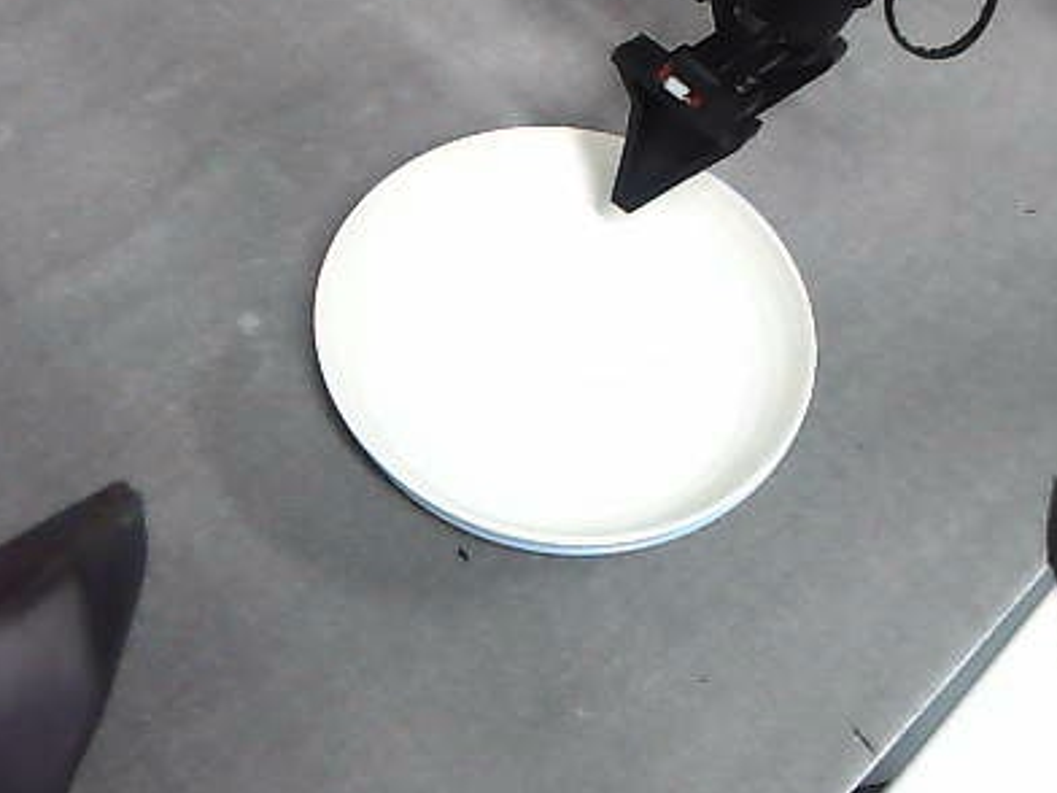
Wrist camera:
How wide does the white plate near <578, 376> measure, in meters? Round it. 0.21 m
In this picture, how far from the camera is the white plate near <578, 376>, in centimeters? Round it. 50 cm
